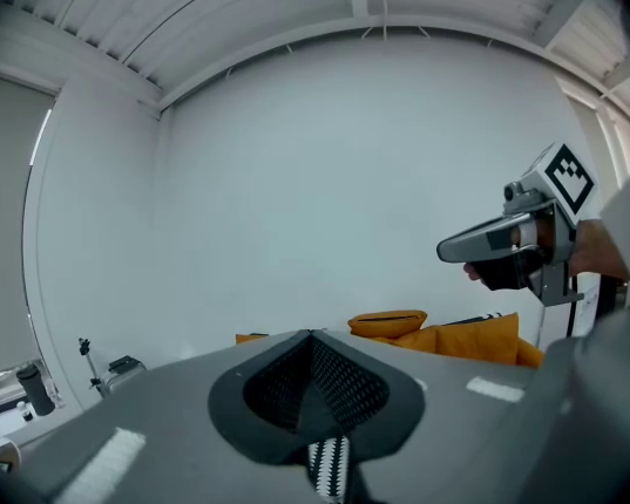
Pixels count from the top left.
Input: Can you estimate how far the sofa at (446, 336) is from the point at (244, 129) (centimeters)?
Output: 180.4 cm
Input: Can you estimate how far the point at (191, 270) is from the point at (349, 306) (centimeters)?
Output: 119.9 cm
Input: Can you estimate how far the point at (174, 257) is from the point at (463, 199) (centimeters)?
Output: 214.9 cm
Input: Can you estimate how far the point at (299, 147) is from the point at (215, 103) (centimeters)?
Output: 103.0 cm
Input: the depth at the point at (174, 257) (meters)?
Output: 1.264 m
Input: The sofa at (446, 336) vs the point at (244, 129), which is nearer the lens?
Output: the sofa at (446, 336)
